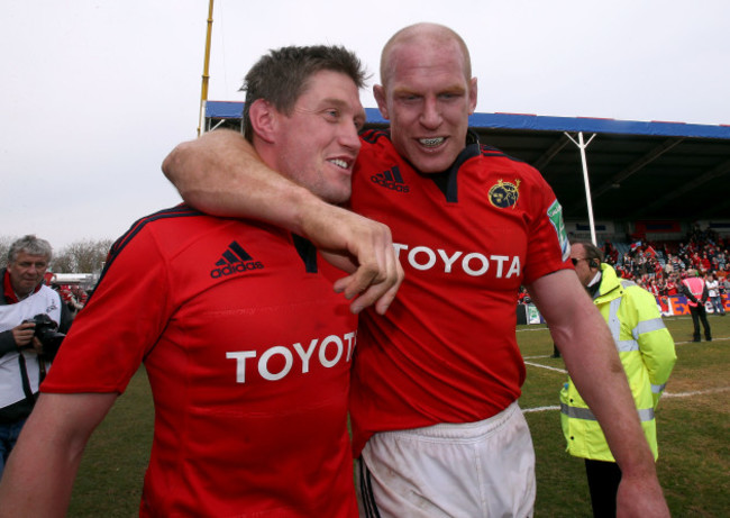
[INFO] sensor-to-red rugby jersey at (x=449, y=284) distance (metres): 1.3
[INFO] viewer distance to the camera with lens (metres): 2.4
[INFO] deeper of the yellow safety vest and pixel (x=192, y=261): yellow safety vest
